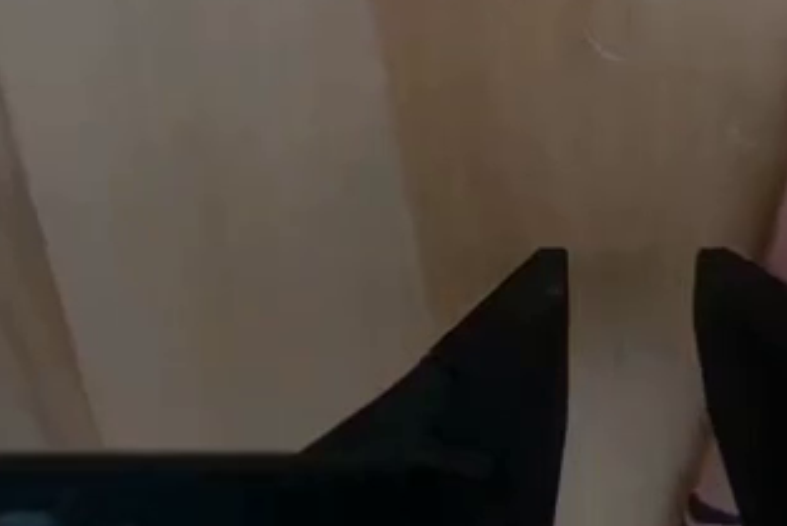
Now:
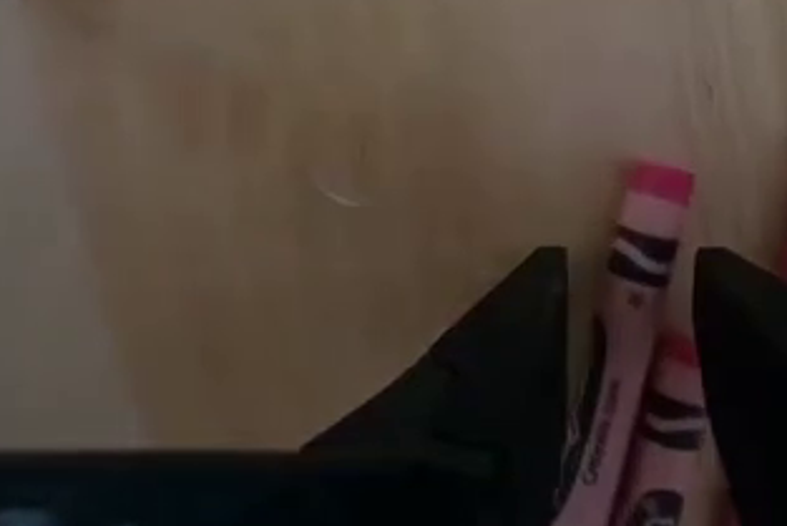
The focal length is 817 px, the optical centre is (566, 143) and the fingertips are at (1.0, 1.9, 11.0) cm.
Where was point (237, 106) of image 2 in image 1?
out of view
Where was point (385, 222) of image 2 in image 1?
[638, 75]
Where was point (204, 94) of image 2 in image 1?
out of view
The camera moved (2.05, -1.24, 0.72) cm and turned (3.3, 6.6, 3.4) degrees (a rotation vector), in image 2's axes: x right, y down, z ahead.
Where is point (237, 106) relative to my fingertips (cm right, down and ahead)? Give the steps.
In image 1: out of view, so can't triangulate
Depth ≈ 10.0 cm
Right of the camera = (x - centre x) * depth / focal length = (237 - 566) * 10.0 / 817 = -4.0 cm
Down from the camera = (y - centre y) * depth / focal length = (106 - 143) * 10.0 / 817 = -0.5 cm
From the fingertips = (right, down, depth) - fingertips = (-4.0, -0.5, 10.0) - (1.0, 1.9, 11.0) = (-5.0, -2.4, -1.0) cm
Is that point where the fingertips would close? no
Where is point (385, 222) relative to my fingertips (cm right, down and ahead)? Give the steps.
In image 1: (638, 75)
Lens distortion: small
With the camera's turn undone = (638, 75) rotated by (-3.3, -6.6, -3.4) degrees = (541, 121)
Parallax in x = 541 - 385 = 156 px
Pixels from centre = 541 - 566 = -25 px
Depth = (focal length * move right - pixels from centre * move ahead) / parallax = (817 * 2.05 - (-25) * 0.72) / 156 = (1674.85 - (-18)) / 156 = 1692.85 / 156 = 10.9 cm
Right of the camera = (x - centre x) * depth / focal length = (385 - 566) * 10.9 / 817 = -2.4 cm
Down from the camera = (y - centre y) * depth / focal length = (222 - 143) * 10.9 / 817 = 1.1 cm
From the fingertips = (right, down, depth) - fingertips = (-2.4, 1.1, 10.9) - (1.0, 1.9, 11.0) = (-3.4, -0.8, -0.1) cm
Is that point where the fingertips would close? maybe
